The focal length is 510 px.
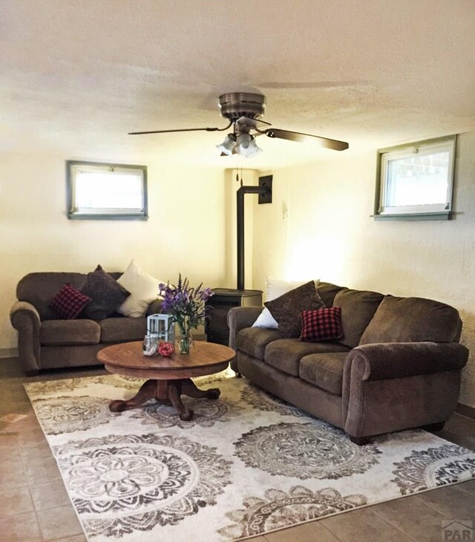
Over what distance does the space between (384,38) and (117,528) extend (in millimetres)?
2472

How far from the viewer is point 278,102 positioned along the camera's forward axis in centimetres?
323

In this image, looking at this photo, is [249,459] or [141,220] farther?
[141,220]

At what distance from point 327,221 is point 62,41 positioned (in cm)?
380

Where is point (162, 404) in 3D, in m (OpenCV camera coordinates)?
(-0.60, 1.06, 4.07)

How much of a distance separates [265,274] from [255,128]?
358 cm

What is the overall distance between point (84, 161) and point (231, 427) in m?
3.65

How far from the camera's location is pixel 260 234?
6820mm

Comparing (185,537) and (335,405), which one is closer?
(185,537)

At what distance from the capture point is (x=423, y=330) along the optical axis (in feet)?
12.0

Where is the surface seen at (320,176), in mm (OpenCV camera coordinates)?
(918, -1050, 5676)

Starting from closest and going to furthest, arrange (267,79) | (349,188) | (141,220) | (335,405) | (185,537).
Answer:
(185,537) → (267,79) → (335,405) → (349,188) → (141,220)

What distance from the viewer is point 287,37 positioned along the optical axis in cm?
216

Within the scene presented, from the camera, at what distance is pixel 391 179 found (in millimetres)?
4816

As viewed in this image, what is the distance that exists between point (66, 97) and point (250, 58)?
1358 millimetres

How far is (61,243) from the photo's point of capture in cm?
581

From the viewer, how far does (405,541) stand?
2.32m

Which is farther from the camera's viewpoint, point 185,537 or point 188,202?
point 188,202

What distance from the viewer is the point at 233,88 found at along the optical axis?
2932 mm

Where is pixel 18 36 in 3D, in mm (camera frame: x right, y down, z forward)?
(-930, -996, 2176)

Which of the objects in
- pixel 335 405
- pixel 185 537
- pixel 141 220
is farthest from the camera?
pixel 141 220

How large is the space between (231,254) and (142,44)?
466 cm

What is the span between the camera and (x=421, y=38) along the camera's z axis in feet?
7.07
